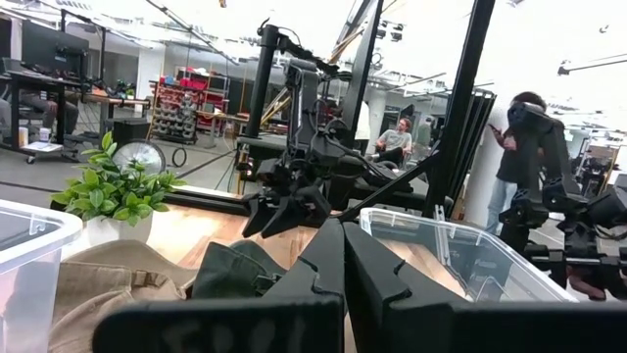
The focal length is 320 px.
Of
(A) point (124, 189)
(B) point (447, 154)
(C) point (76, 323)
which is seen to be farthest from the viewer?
(B) point (447, 154)

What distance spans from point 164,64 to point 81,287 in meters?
4.712

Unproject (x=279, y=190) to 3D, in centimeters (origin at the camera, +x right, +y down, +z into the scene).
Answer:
(-6.2, 1.9, 54.4)

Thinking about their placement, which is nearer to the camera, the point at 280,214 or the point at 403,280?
the point at 403,280

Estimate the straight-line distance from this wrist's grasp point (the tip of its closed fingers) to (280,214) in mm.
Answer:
415

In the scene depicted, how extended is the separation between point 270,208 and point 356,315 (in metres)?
0.463

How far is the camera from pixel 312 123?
58.1cm

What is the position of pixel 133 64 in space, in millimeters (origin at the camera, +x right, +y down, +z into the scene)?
(-2510, -1585, 4330)

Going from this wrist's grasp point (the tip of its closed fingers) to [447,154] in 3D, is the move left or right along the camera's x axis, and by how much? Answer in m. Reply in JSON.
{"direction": "right", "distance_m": 0.280}

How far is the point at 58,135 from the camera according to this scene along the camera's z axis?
3531 millimetres

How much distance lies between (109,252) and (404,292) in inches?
19.22

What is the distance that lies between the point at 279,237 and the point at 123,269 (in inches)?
13.66

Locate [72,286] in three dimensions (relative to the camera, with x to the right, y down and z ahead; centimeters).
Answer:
(-27.6, 12.1, 35.5)

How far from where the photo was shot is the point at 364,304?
74mm

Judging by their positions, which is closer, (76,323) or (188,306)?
(188,306)

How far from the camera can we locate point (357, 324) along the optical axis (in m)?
0.081

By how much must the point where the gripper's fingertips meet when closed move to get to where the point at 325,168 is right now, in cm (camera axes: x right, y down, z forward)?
(0.7, -3.9, 45.4)

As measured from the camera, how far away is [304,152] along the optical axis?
564 mm

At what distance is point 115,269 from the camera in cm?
40.2

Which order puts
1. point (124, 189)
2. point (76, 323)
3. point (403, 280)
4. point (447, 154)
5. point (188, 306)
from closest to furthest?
point (188, 306) → point (403, 280) → point (76, 323) → point (124, 189) → point (447, 154)

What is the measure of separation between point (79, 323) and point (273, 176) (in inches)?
12.72

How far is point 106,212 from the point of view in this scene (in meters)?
0.470

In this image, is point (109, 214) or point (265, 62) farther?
point (265, 62)

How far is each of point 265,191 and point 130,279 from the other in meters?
0.236

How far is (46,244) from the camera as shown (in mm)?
221

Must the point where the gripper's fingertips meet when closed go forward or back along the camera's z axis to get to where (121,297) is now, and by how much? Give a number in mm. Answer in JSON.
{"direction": "forward", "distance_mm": 266}

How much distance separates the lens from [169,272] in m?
0.468
